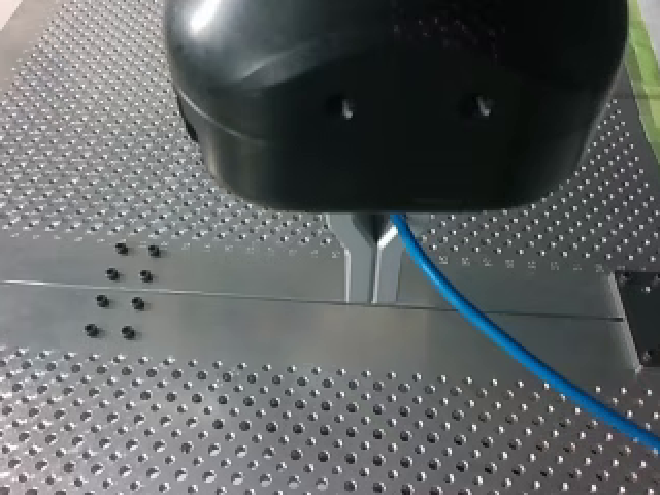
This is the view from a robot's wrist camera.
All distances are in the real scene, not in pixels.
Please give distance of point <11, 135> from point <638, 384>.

About 0.658m.

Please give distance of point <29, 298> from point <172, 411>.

About 0.174m.

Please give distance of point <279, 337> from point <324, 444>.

About 0.100m.

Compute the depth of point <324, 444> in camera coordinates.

About 0.457m.

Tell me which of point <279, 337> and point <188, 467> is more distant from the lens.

Point <279, 337>.

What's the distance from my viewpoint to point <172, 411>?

About 0.471m.

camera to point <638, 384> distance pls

About 0.497m.

